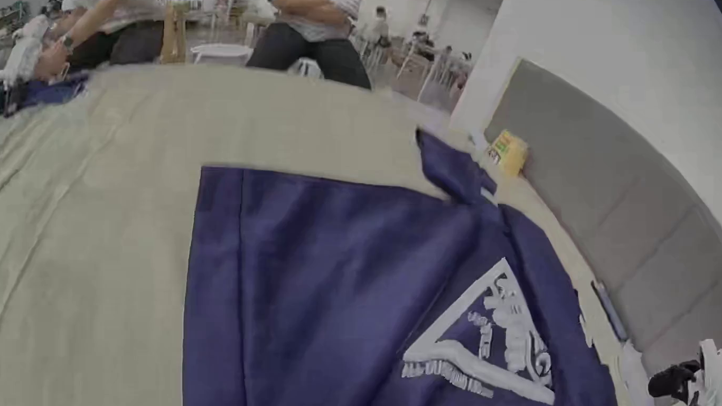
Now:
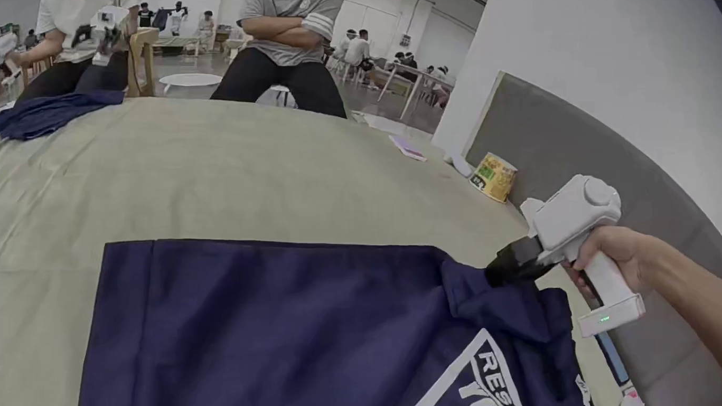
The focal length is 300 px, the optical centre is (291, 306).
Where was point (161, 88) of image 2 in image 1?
[192, 58]
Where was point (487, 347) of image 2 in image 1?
[505, 274]
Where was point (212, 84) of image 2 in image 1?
[243, 55]
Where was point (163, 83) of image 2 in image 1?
[194, 53]
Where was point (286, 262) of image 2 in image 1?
[346, 193]
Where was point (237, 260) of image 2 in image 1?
[309, 188]
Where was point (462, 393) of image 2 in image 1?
[487, 302]
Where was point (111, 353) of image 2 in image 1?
[215, 246]
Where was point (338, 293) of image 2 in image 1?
[388, 219]
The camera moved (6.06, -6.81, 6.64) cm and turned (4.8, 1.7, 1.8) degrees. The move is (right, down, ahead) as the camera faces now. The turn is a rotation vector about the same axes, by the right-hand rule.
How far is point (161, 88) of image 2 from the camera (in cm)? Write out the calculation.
Same point in image 1: (192, 58)
Lens distortion: too large to triangulate
Depth by eye ~ 100.1 cm
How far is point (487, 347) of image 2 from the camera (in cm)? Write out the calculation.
Same point in image 1: (505, 274)
Lens distortion: too large to triangulate
Depth by eye ~ 30.9 cm
